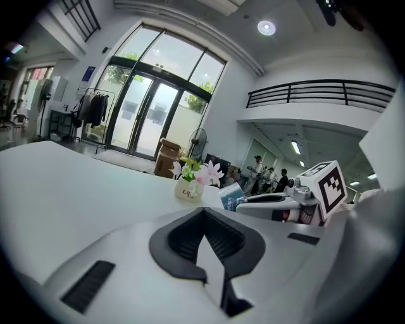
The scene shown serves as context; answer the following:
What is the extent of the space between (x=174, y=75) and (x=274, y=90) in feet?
10.488

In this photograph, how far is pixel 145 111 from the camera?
2.331 meters

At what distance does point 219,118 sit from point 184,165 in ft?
6.366

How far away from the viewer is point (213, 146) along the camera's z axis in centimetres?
317.9

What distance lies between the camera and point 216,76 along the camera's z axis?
108.71 inches

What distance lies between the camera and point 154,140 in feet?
8.809

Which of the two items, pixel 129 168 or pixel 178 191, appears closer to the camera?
pixel 178 191

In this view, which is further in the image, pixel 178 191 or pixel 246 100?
pixel 246 100

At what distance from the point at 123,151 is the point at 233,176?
147.58 inches

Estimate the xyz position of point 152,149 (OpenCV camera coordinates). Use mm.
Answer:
(-1538, -374, 2741)

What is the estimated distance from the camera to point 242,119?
3.078 meters

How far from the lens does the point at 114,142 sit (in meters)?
2.198

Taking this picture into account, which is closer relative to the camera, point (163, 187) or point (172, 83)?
point (163, 187)

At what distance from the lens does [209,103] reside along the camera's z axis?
2854 mm

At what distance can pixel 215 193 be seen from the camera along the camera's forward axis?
55.9 centimetres

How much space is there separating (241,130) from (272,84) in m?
2.055

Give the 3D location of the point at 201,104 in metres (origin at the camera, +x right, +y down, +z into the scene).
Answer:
(-0.065, -1.900, 2.909)
